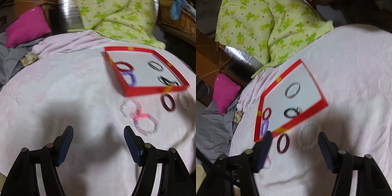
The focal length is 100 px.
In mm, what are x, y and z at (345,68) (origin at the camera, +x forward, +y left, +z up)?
(236, -143, 86)

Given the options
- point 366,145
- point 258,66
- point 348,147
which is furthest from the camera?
point 258,66

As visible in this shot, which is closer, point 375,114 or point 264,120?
point 375,114

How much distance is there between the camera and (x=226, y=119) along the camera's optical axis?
72.1 cm

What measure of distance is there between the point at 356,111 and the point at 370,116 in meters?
0.032

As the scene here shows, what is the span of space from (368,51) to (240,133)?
750 mm

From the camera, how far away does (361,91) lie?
0.171 m

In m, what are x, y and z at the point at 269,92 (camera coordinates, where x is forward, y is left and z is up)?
(0.476, 0.126, 0.030)

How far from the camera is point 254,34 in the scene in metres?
0.704

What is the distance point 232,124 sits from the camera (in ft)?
2.290

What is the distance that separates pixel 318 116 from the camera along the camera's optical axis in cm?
20.9

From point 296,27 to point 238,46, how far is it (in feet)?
2.082

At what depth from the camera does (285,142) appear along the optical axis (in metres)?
0.230

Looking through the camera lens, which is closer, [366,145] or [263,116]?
[366,145]

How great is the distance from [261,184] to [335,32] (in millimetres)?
745

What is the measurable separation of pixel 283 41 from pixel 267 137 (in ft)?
2.666

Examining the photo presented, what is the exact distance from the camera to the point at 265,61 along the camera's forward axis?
889mm

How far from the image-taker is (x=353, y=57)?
0.235 m

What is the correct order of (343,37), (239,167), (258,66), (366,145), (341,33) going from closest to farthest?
1. (239,167)
2. (366,145)
3. (343,37)
4. (341,33)
5. (258,66)

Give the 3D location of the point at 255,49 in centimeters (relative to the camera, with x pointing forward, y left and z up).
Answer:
(82.2, 37.4, 48.7)

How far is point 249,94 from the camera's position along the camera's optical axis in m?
0.671

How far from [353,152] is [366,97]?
0.108m

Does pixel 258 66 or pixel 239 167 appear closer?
pixel 239 167
